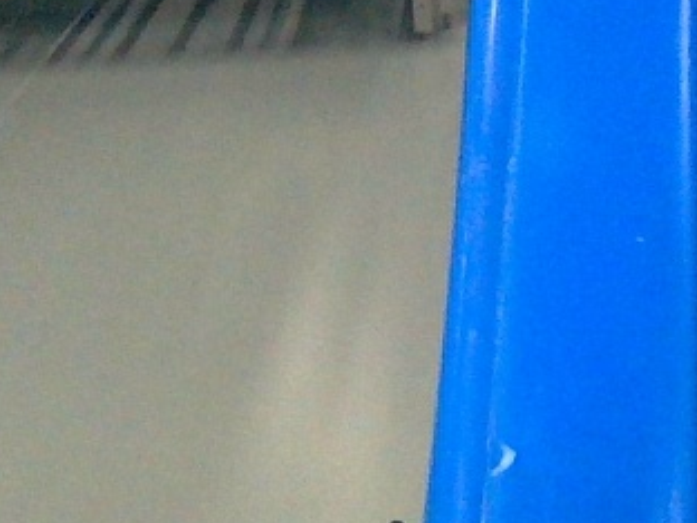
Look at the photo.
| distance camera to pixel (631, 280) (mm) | 66 |
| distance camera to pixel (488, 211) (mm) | 72 |
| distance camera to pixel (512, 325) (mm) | 67 |
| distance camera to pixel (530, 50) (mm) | 75 |
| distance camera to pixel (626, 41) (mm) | 74 |
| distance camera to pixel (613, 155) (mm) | 70 |
